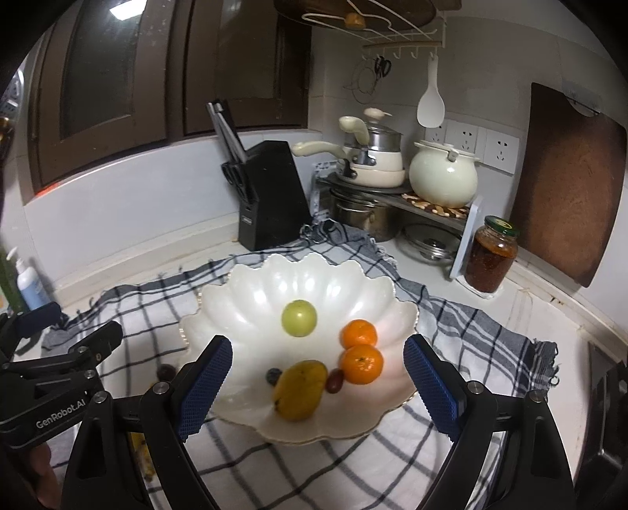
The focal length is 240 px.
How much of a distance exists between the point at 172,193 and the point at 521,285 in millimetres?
839

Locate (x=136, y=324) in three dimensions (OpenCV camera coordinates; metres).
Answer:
(-0.302, 0.092, 0.315)

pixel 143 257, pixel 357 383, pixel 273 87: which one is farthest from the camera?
pixel 273 87

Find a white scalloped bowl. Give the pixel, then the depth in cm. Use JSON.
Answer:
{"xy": [243, 298], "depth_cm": 34.1}

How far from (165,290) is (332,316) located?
0.311 meters

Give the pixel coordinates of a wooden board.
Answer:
[569, 188]

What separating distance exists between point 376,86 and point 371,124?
0.134m

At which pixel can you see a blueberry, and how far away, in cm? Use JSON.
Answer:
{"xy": [273, 377], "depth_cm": 25.1}

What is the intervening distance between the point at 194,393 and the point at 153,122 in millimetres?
518

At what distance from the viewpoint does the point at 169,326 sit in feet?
1.055

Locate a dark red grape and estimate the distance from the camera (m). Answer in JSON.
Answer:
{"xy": [334, 381], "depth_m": 0.244}

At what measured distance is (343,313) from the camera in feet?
1.165

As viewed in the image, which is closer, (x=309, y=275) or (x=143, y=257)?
(x=309, y=275)

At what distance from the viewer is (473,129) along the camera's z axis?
41.6cm

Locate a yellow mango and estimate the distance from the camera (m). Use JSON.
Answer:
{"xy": [300, 390], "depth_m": 0.216}

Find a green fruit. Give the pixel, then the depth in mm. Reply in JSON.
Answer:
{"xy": [298, 318], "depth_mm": 302}

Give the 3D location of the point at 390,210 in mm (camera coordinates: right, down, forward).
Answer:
(171, -138, 540)

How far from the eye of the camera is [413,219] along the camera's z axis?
0.596 m

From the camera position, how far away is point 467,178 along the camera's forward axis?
1.296 ft

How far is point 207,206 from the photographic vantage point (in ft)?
1.640

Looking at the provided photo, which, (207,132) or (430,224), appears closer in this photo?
(207,132)

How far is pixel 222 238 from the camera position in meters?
0.546

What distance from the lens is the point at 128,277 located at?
0.413 meters
